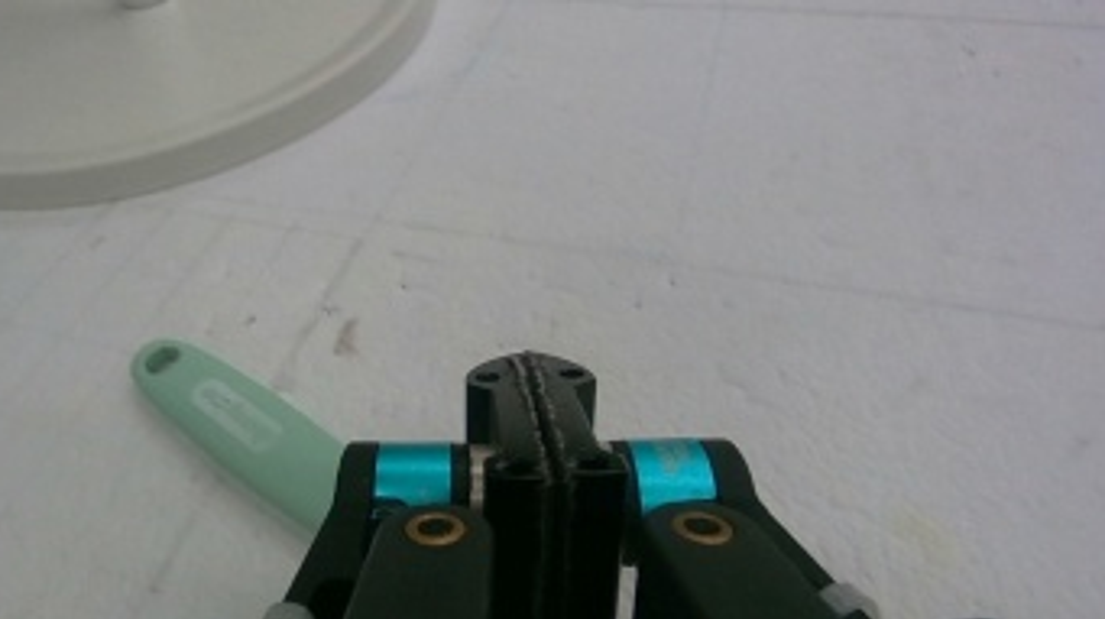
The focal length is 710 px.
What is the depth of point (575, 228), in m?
0.175
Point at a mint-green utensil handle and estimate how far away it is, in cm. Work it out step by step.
Position in the image: (234, 426)
Edge pixels: (214, 456), (266, 389)
Span in the image = √((266 - 214)² + (456 - 389)²) = 85 px
Actual span ≈ 1.7 cm
Distance = focal length × actual span / span in the image = 710 × 1.7 / 85 = 14.2 cm
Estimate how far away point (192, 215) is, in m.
0.195
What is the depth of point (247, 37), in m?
0.227
